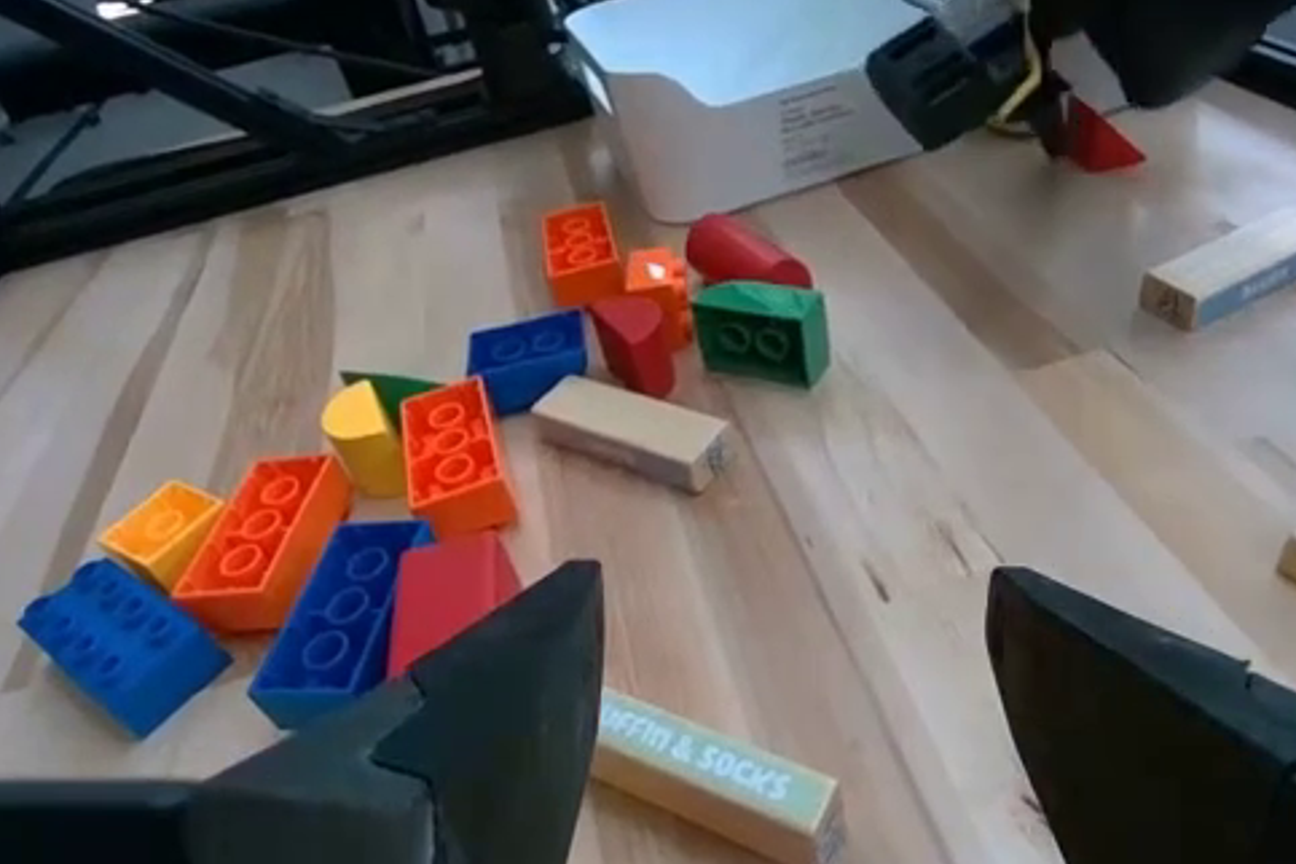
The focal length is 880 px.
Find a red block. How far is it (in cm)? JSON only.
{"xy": [454, 575], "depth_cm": 24.8}
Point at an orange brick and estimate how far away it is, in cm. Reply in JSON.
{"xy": [288, 508], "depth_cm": 29.9}
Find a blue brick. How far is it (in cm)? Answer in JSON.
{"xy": [127, 645], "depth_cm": 26.2}
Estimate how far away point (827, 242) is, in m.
0.413
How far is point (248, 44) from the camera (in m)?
0.791
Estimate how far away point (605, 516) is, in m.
0.299
